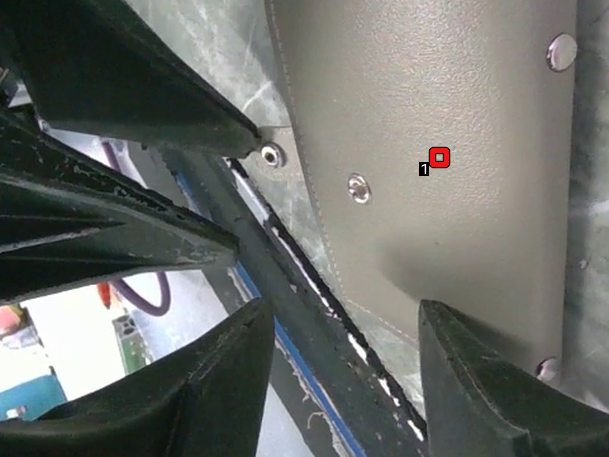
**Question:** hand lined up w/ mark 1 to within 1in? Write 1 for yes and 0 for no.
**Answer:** 0

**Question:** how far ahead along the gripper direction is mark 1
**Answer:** 0.4in

